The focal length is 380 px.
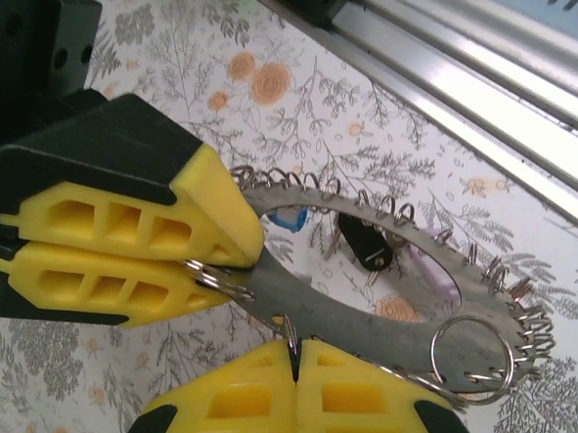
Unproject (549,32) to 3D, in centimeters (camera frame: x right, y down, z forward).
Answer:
(16.8, -11.9, 24.6)

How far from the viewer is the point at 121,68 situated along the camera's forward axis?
438mm

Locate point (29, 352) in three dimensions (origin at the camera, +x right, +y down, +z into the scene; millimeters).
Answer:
(-282, 148, 408)

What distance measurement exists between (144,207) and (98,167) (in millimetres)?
15

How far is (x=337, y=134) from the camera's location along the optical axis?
0.298m

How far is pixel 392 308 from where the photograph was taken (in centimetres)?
25.2

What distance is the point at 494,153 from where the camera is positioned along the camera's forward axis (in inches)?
9.65

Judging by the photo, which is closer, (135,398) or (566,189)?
(566,189)

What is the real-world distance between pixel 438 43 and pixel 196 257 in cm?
25.7

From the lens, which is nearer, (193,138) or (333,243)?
(193,138)

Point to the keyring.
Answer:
[383,324]

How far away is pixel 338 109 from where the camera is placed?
302 mm

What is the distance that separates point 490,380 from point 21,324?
0.484 meters

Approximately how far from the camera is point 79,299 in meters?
0.108

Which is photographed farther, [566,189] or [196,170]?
[566,189]

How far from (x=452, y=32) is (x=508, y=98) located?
6.6 centimetres

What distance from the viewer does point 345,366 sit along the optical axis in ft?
0.250

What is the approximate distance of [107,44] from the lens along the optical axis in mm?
461
